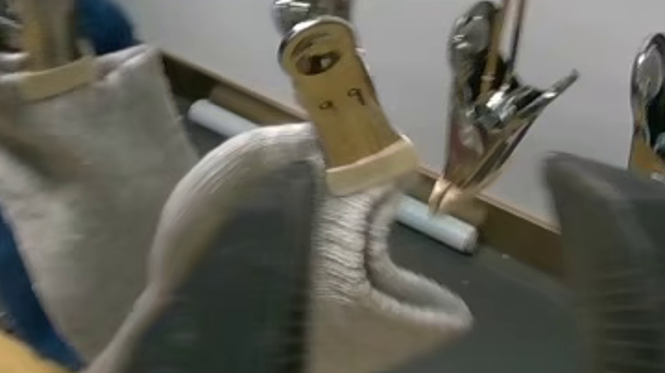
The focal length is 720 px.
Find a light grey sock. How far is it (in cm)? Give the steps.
Pixel: (80, 165)
Edges: (7, 220), (193, 150)
Size in pixels = sqrt((193 - 7)**2 + (220 - 150)**2) = 199 px
Real size ~ 7.1 cm
Distance = focal length * real size / size in pixels = 720 * 7.1 / 199 = 25.7 cm
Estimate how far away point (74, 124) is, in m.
0.245
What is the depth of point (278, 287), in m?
0.070
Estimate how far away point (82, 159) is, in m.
0.249
